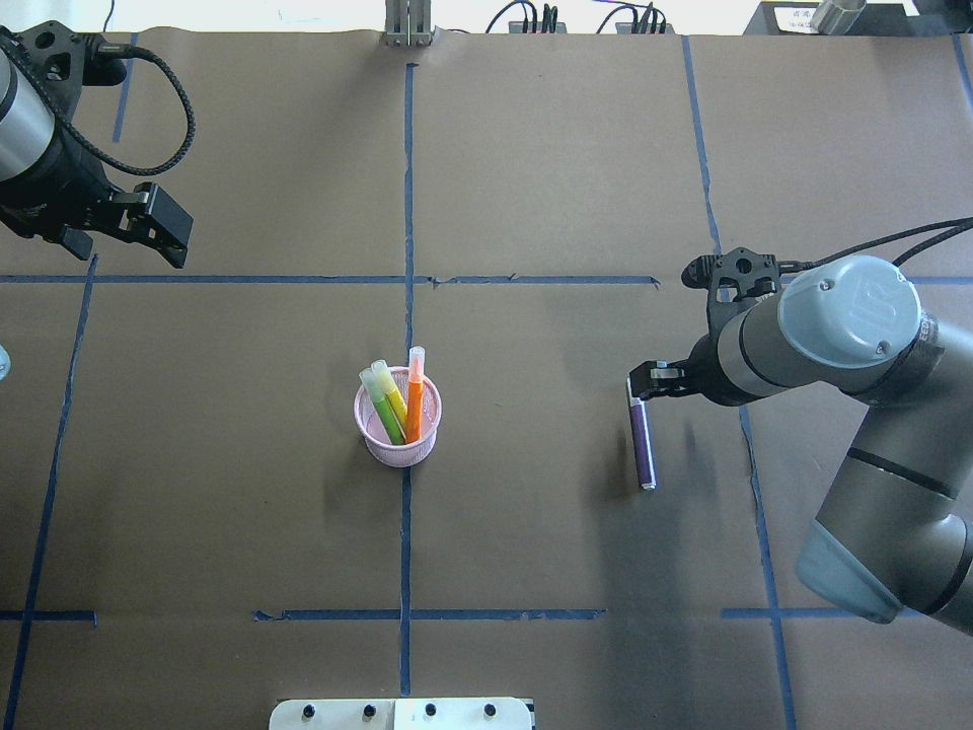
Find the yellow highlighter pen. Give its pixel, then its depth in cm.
(388, 382), 75.0 cm
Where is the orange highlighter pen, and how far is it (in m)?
(415, 376), 0.741 m
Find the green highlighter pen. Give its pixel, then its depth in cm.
(369, 380), 73.5 cm
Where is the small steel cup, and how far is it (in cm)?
(830, 16), 107.8 cm
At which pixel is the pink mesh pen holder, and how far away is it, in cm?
(418, 454), 80.3 cm
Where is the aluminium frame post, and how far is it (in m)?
(407, 22), 0.992 m
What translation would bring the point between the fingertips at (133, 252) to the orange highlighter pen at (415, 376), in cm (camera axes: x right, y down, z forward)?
25.2, 11.3, 10.4
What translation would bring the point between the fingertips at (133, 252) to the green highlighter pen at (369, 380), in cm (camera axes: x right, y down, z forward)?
20.4, 11.7, 9.8
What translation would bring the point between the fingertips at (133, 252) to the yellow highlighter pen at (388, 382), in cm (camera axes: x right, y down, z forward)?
22.4, 11.9, 11.3
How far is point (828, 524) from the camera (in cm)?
52.7
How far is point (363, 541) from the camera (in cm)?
78.3
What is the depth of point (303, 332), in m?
0.87
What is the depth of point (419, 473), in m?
0.81
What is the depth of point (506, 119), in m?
0.99
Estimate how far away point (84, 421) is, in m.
0.83
